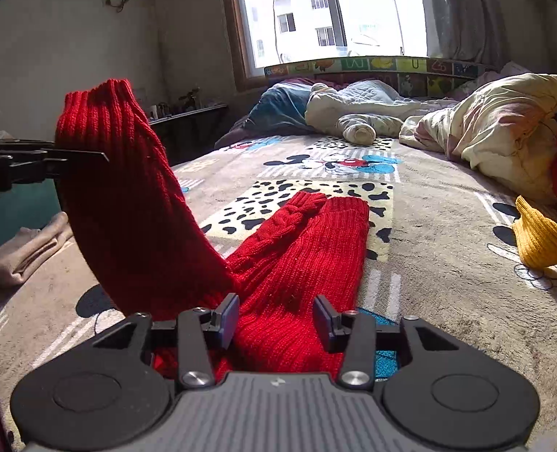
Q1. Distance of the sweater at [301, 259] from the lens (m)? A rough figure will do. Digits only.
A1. 0.26

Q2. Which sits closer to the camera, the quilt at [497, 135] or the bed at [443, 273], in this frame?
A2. bed

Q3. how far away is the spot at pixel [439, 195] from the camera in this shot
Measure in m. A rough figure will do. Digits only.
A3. 0.44

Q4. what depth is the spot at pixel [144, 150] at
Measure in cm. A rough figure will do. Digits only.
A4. 16

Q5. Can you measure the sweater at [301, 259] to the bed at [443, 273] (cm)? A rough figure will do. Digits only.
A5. 16

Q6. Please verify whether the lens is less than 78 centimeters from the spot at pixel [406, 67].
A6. No.

